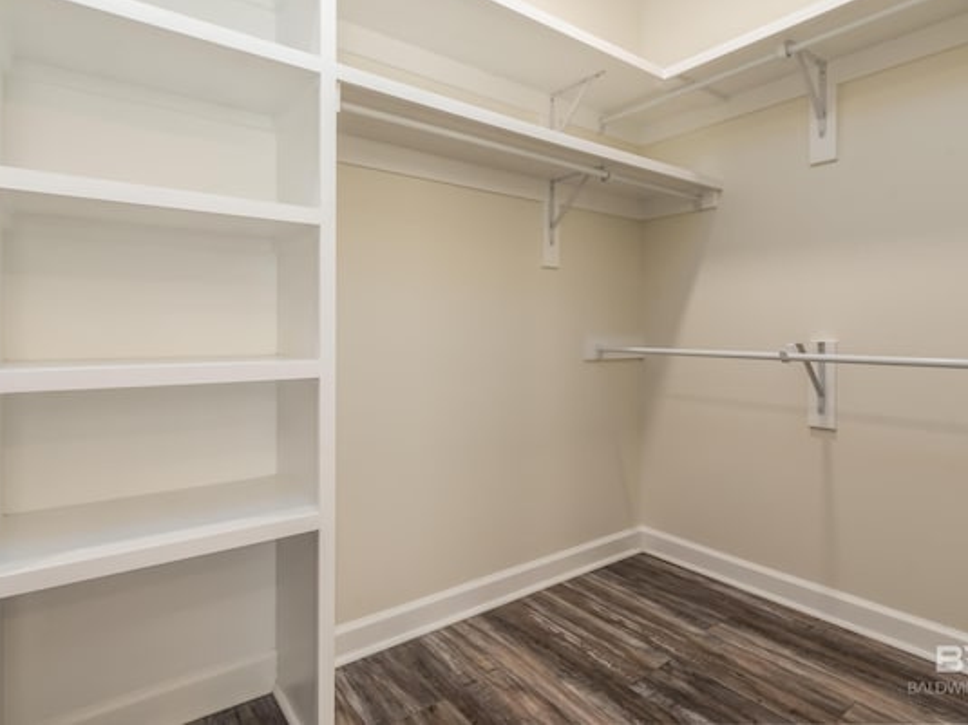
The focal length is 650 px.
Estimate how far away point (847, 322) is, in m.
2.111
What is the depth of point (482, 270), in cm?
224.2
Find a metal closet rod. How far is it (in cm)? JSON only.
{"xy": [815, 357], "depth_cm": 192.1}
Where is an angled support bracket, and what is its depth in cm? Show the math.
Pixel: (816, 103)
Endpoints: (804, 49), (829, 161)
Apparent span = sqrt((829 - 804)^2 + (161 - 49)^2) = 115 px
True span ≈ 37.8 cm
Distance from the camera = focal length * true span / apparent span = 650 * 37.8 / 115 = 213.7 cm
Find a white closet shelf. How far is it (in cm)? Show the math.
Pixel: (505, 140)
Endpoints: (342, 100), (715, 197)
Apparent span = sqrt((715 - 342)^2 + (197 - 100)^2) = 385 px
True span ≈ 117.3 cm
Distance from the camera = focal length * true span / apparent span = 650 * 117.3 / 385 = 198.0 cm
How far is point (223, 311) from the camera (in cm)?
170.9
